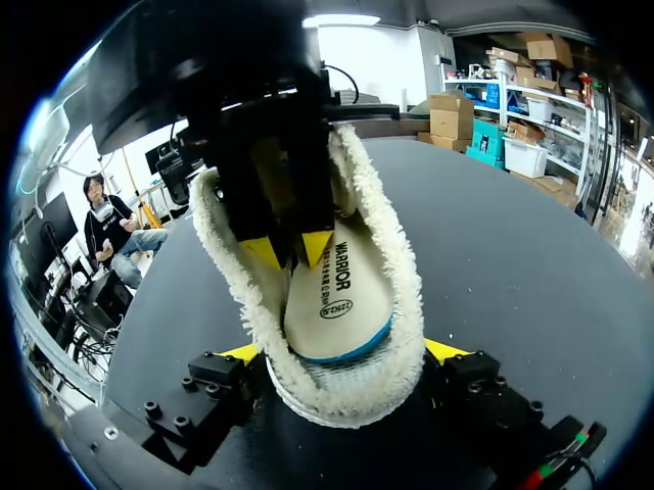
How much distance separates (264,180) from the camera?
110mm

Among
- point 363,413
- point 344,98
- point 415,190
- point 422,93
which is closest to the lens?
point 363,413

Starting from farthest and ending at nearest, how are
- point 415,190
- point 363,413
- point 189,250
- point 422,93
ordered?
point 422,93
point 415,190
point 189,250
point 363,413

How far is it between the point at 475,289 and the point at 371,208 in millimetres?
108

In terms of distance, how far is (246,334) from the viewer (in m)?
0.127

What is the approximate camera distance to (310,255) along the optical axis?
135 mm

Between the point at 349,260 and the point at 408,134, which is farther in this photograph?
the point at 408,134

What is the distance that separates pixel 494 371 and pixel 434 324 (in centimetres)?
6.4

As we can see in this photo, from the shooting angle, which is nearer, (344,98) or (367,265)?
(367,265)

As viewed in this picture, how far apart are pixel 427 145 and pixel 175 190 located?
262.9 centimetres

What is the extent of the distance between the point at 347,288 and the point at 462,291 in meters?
0.087

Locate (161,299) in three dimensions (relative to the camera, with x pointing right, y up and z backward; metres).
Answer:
(-0.182, -0.041, -0.160)

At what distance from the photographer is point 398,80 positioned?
7.100 feet

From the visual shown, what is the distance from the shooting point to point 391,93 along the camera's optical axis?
2277 millimetres

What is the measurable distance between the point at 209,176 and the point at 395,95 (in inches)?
128.14

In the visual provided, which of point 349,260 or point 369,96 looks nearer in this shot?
point 349,260

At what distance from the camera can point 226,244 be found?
3.98 inches

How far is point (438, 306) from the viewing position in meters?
0.129

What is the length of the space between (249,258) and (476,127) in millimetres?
1693

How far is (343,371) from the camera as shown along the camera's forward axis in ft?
0.260

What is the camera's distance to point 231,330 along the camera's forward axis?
5.13 inches

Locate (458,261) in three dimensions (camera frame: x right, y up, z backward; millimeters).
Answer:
(96, -2, -158)

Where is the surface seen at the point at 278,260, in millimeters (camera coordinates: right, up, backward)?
(-41, -1, -137)
